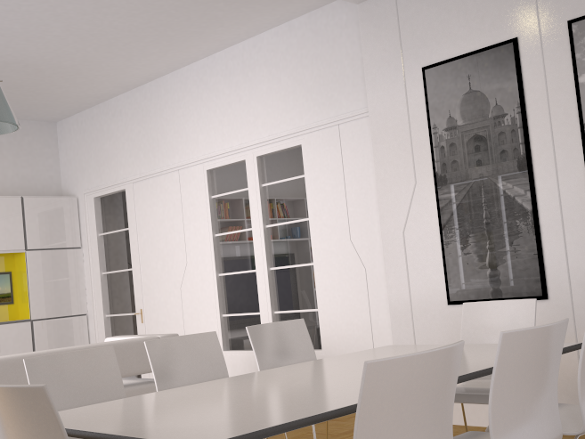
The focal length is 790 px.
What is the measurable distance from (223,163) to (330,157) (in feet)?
4.72

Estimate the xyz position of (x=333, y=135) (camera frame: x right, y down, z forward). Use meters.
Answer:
(0.35, -0.72, 6.82)

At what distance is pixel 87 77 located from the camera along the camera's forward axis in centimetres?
828

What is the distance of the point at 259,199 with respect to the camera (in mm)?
7483

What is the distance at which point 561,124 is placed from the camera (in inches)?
205

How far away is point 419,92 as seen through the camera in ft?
19.6

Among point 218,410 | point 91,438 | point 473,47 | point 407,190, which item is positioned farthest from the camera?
point 407,190

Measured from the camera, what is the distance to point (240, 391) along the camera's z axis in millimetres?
3290

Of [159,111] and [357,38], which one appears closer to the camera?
[357,38]

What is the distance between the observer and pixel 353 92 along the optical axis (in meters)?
6.65

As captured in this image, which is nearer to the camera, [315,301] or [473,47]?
[473,47]

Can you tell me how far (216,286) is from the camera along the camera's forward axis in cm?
795

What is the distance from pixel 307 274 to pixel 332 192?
0.81 metres

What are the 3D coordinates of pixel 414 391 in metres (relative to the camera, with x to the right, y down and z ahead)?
(0.35, 0.49, 2.25)

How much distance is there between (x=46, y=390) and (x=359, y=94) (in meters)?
4.74

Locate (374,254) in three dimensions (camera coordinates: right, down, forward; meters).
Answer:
(0.67, 0.29, 6.51)

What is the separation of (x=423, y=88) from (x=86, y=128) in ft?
16.7

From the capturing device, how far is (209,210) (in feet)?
26.3

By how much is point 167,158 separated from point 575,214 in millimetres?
4660

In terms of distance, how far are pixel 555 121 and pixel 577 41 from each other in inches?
20.4

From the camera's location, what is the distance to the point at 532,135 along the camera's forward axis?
534 centimetres

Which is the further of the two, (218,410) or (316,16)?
(316,16)

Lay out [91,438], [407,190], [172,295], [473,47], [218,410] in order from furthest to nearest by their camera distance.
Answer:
1. [172,295]
2. [407,190]
3. [473,47]
4. [218,410]
5. [91,438]
